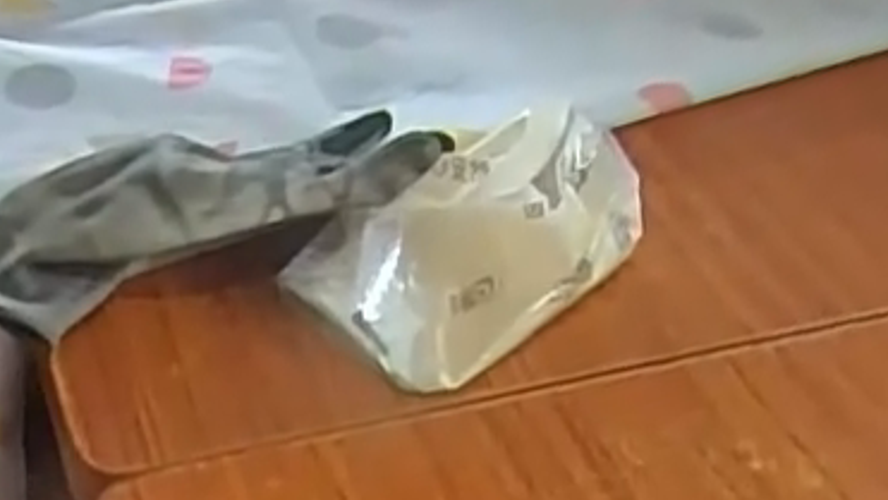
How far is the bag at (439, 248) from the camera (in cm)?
56.8
